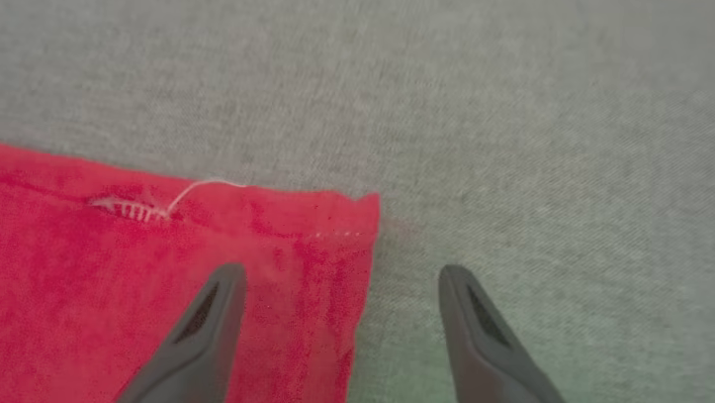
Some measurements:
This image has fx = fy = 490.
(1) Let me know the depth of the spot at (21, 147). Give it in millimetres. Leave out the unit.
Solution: 147
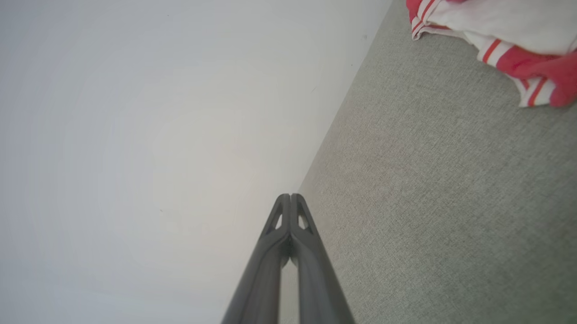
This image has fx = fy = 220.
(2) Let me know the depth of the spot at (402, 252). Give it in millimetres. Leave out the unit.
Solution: 170
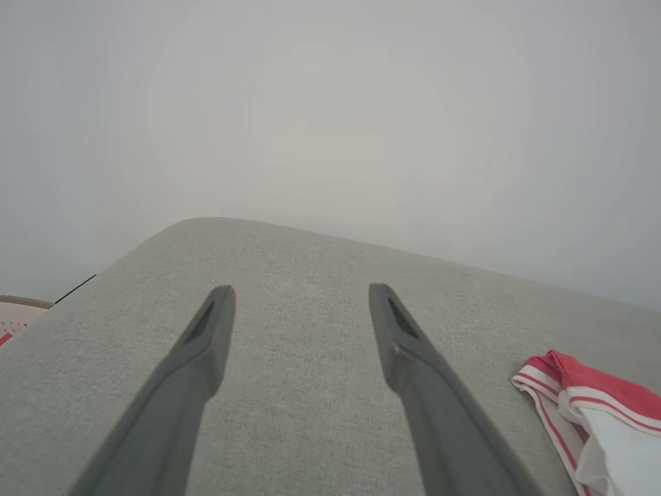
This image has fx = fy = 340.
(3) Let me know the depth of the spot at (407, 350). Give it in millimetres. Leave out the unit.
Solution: 78
